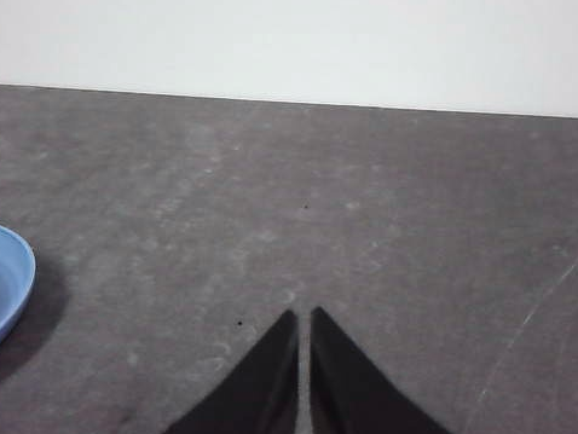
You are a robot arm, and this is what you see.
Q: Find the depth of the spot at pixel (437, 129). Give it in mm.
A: Close to 651 mm.
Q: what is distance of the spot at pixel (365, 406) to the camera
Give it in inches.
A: Its depth is about 3 in.
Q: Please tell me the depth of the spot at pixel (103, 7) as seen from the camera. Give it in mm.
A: About 724 mm from the camera.
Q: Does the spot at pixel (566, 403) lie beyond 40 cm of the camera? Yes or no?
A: no
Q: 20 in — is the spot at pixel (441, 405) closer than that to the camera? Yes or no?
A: yes
